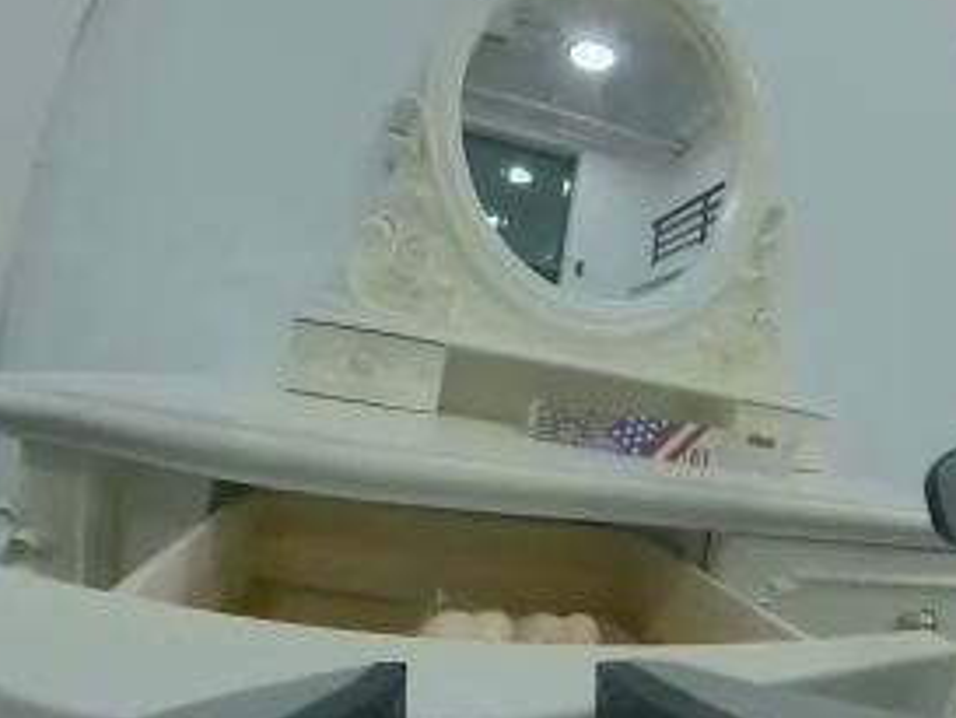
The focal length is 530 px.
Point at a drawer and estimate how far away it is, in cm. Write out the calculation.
Position in the image: (334, 362)
Endpoints: (292, 354), (440, 380)
Span in pixels = √((440 − 292)² + (380 − 354)²) = 150 px
Real span ≈ 16.4 cm
Distance from the camera = focal length × real span / span in pixels = 530 × 16.4 / 150 = 57.9 cm
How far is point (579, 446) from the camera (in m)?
0.450
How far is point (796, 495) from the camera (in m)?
0.348
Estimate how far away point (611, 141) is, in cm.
76.8
